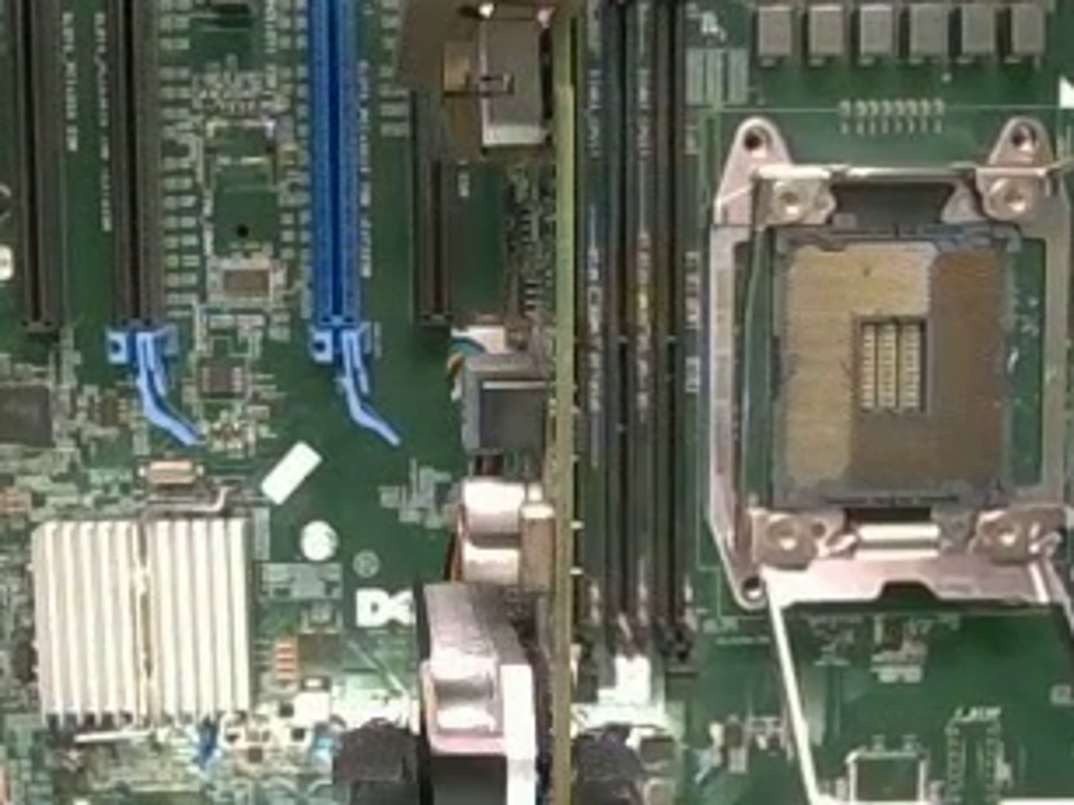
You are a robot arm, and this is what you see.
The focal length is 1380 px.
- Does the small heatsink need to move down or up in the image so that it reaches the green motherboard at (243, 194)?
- Up
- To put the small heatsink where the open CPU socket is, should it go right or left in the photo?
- Right
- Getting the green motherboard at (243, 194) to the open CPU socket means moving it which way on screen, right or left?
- Right
